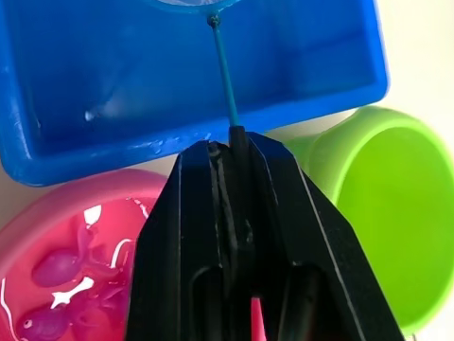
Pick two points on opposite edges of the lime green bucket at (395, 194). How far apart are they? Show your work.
Physical size ≈ 10.6 cm
Edge pixels: (348, 118), (452, 285)
Apparent size = √((452 − 348)² + (285 − 118)²) = 197 px
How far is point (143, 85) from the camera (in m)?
0.202
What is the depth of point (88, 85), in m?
0.190
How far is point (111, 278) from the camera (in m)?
0.183
